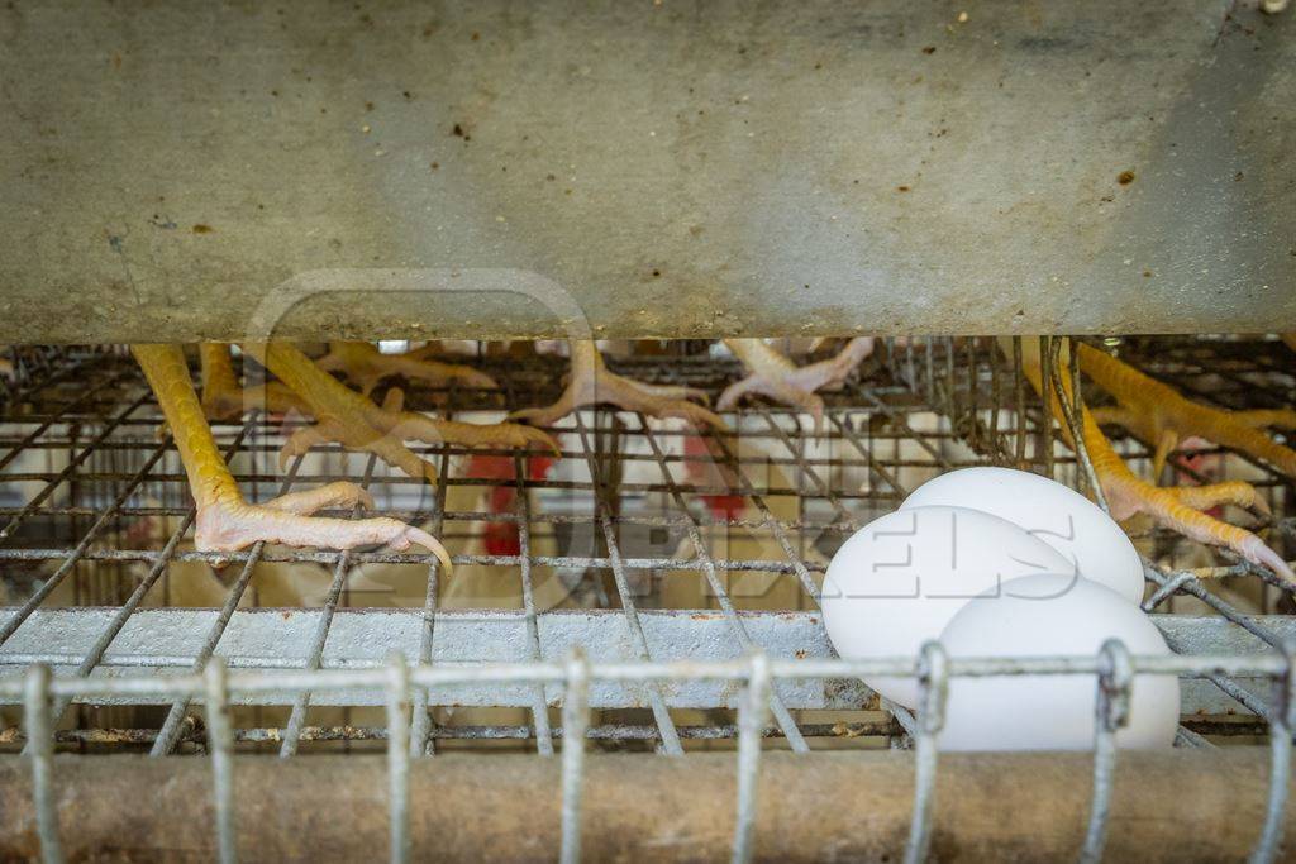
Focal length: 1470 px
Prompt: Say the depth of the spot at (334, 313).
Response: The depth is 38.2 centimeters.

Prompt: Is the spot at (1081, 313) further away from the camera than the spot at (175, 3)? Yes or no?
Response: yes

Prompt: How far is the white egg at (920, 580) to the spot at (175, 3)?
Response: Just about 20.4 centimeters.

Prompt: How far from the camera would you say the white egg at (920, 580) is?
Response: That's 32.9 centimeters.

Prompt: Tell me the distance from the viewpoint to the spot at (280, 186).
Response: It's 34.8 centimeters away.

